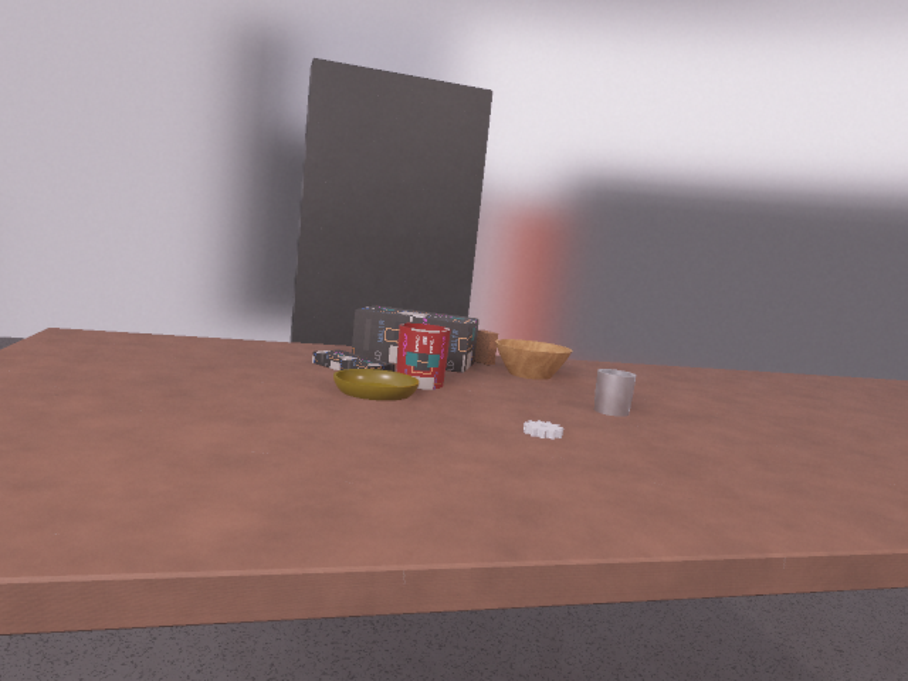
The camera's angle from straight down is 82 degrees.
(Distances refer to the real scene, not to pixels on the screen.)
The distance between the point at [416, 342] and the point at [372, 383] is 7.4 centimetres.
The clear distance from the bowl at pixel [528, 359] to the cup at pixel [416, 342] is 12.9 centimetres.
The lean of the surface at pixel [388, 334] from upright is 0 degrees.
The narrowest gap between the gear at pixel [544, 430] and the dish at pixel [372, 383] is 14.5 centimetres.
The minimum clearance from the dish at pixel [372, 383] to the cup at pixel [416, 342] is 0.7 centimetres.
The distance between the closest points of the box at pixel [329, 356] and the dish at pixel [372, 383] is 2.0 centimetres.
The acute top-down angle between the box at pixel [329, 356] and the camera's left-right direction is 39 degrees.
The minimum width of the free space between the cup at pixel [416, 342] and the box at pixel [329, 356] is 1.6 centimetres.
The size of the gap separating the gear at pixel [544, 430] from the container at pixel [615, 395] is 12.8 centimetres.
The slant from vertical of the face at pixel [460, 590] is 0 degrees.
